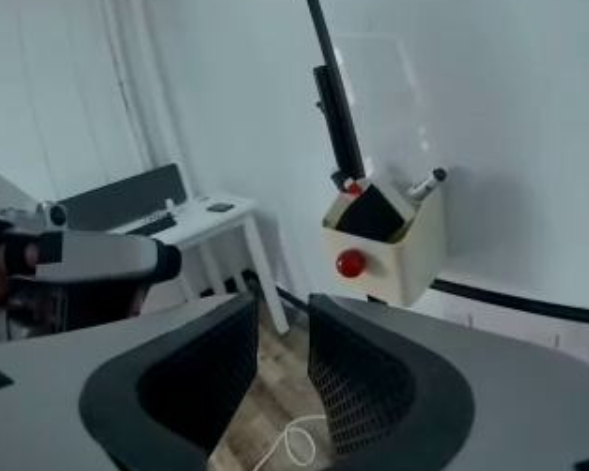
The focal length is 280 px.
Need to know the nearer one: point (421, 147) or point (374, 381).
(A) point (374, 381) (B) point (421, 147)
A
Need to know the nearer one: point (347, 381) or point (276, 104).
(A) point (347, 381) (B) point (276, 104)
A
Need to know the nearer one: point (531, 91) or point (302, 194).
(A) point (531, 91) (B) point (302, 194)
A
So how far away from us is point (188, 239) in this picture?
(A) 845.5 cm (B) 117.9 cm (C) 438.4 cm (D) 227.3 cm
B
